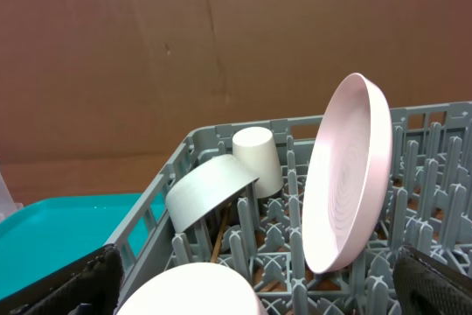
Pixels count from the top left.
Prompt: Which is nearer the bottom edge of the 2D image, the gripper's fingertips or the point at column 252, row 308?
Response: the point at column 252, row 308

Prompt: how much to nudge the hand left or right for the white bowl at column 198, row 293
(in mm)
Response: left by 40 mm

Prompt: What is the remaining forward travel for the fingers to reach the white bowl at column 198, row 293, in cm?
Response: 6.6 cm

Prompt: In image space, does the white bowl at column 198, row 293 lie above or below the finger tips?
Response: below

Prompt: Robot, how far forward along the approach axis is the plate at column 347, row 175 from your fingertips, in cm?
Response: 19.0 cm

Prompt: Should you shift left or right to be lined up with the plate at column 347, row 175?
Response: right

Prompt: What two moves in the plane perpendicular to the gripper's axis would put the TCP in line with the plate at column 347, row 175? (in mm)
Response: right by 93 mm, then down by 70 mm

